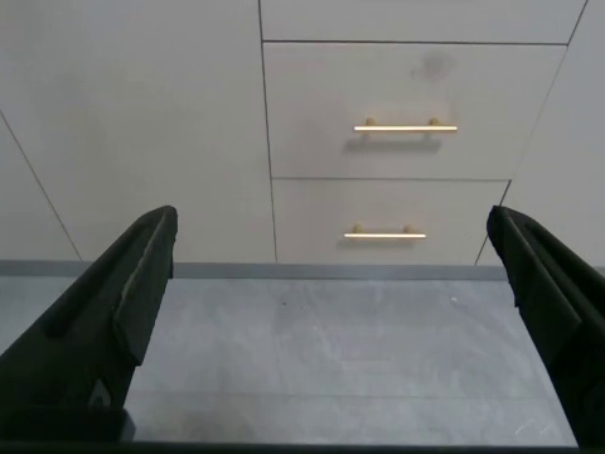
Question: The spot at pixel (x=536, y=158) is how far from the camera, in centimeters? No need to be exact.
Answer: 69 cm.

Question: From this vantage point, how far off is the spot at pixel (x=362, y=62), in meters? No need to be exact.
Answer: 0.58 m.

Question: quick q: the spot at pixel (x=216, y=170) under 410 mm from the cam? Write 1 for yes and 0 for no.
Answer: 0

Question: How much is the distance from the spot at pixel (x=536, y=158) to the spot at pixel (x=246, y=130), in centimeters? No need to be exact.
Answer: 49 cm.

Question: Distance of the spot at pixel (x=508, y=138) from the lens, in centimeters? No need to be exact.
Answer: 67 cm.

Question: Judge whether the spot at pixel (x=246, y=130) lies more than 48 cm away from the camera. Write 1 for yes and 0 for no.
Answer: 1

